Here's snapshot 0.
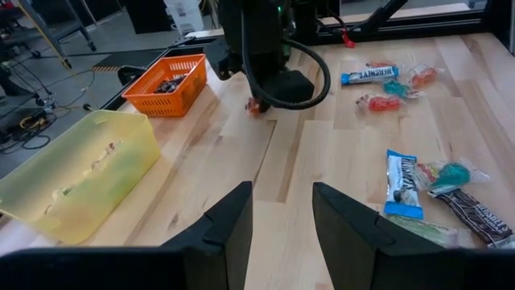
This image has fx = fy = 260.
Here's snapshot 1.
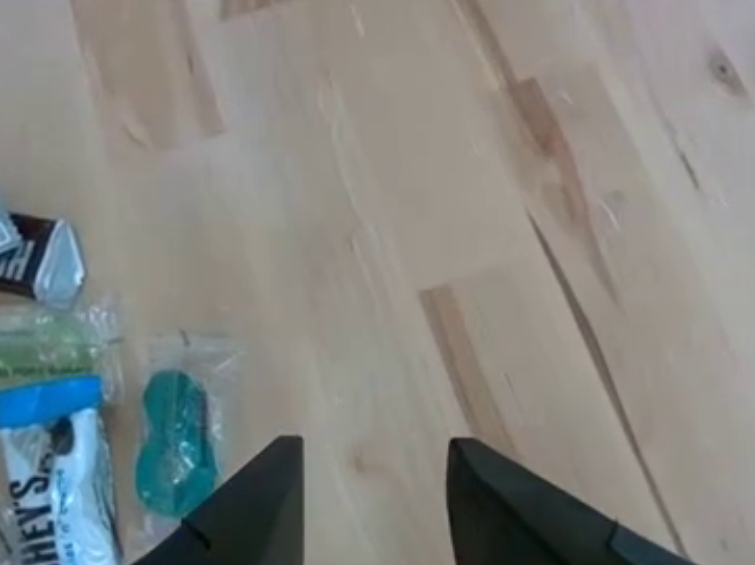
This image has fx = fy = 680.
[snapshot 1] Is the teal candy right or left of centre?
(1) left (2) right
1
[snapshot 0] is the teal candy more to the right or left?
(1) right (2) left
1
